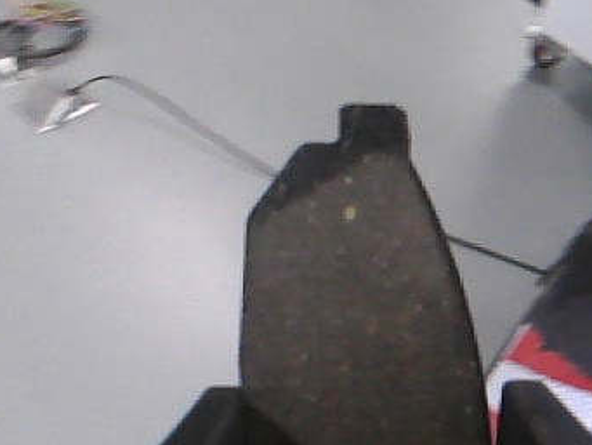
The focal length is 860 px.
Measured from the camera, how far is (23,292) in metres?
1.405

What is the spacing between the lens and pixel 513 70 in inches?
70.93

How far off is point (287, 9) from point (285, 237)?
183.7cm

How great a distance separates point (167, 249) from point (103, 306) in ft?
0.482

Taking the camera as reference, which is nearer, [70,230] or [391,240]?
[391,240]

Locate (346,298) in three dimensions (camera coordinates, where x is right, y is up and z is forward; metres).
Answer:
(0.009, -0.013, 0.148)

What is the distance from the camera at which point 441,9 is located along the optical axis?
1943mm

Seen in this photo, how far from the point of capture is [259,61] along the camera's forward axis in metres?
1.803

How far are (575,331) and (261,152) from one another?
97.8 cm

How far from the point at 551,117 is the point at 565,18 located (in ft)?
0.653

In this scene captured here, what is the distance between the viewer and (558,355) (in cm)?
75.3

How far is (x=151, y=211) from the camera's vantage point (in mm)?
1524

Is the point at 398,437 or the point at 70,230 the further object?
the point at 70,230

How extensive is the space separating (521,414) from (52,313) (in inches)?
52.89

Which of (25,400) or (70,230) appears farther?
(70,230)

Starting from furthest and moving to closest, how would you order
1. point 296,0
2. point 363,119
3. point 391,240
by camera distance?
1. point 296,0
2. point 363,119
3. point 391,240

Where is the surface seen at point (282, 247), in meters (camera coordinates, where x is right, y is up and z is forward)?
(-0.002, -0.005, 0.154)

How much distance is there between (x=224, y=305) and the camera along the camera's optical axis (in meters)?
1.390

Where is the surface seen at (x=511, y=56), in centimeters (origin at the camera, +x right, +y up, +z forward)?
(46.9, 36.2, 183.4)

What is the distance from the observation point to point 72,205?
1.532m

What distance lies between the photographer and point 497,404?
842mm

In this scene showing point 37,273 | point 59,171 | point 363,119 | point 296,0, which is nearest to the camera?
point 363,119

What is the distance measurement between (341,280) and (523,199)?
1.467 m
